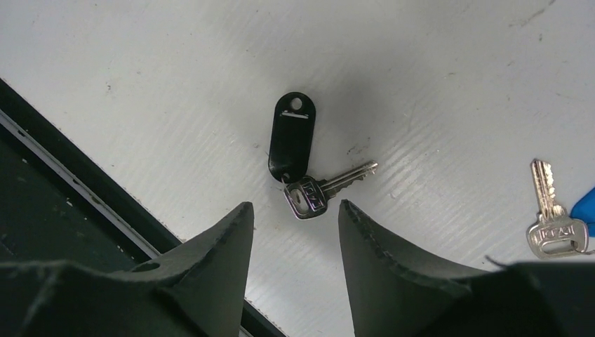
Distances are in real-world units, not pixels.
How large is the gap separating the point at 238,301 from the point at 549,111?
0.164m

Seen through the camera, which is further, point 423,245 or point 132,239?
point 132,239

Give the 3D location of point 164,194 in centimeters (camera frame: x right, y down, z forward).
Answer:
(-8.1, 1.4, 18.2)

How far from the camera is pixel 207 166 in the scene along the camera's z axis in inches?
6.87

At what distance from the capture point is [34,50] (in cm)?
17.5

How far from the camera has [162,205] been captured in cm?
18.4

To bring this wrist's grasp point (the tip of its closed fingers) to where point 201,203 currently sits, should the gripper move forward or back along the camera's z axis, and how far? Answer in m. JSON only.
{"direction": "forward", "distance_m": 0.031}

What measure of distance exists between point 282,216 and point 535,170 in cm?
13.2

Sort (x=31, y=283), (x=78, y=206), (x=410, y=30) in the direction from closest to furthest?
(x=31, y=283), (x=410, y=30), (x=78, y=206)

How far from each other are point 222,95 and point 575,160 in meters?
0.180

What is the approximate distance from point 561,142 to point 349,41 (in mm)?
114

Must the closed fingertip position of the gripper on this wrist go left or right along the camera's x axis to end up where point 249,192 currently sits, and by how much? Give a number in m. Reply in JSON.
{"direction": "left", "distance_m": 0.027}

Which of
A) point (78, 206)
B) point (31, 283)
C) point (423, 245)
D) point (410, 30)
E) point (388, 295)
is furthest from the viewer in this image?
point (78, 206)

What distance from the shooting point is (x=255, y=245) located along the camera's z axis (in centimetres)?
18.1

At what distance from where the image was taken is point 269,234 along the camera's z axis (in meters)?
0.178

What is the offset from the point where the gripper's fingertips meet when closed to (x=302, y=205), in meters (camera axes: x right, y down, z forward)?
(0.003, 0.001, 0.019)

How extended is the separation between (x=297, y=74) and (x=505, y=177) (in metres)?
0.118

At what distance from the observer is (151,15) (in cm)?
16.1

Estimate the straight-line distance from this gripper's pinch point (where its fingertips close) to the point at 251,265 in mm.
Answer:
59

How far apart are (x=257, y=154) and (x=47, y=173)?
0.146 m

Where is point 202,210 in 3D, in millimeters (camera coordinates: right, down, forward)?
(-57, 23, 181)

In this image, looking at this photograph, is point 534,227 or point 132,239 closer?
point 534,227

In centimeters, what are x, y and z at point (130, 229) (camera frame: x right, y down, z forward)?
(-11.0, 3.8, 19.8)

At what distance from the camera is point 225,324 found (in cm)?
9.1

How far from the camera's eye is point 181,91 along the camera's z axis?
16.7 centimetres

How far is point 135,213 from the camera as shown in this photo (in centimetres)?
19.3
